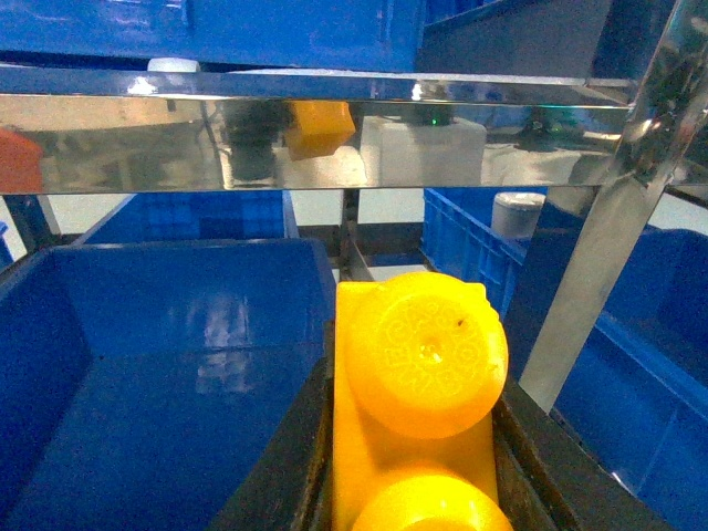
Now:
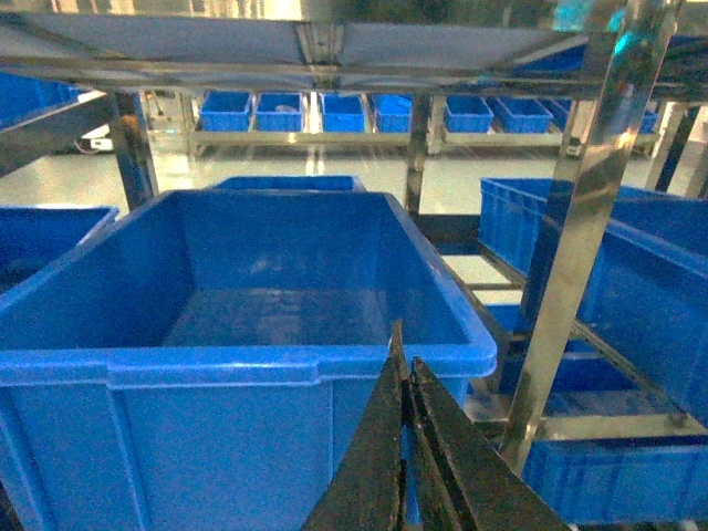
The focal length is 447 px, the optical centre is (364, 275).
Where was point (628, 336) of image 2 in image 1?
[577, 407]
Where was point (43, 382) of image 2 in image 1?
out of view
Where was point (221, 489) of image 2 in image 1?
out of view
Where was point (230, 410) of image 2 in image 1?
out of view
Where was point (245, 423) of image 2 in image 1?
out of view
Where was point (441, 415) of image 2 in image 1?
on the gripper
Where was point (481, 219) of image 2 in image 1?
[425, 229]
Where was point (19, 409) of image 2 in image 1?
out of view
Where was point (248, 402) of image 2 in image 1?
out of view
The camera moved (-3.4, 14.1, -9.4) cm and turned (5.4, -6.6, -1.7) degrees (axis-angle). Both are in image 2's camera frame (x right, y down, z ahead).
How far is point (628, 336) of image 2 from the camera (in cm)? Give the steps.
In image 1: (577, 407)
Lens distortion: small
Corrected for the turn = (577, 407) rotated by (-5.4, 6.6, 1.7) degrees = (648, 473)
Disparity in y = 473 - 336 = 137 px
Pixels from centre = 473 - 275 = 198 px
Depth = (focal length * move down - pixels from centre * move ahead) / disparity = (447 * 14.1 - 198 * (-9.4)) / 137 = (6302.7 - (-1861.2)) / 137 = 8163.9 / 137 = 59.6 cm
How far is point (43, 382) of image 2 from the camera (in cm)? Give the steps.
In image 1: out of view, so can't triangulate
Estimated depth ~ 25.5 cm
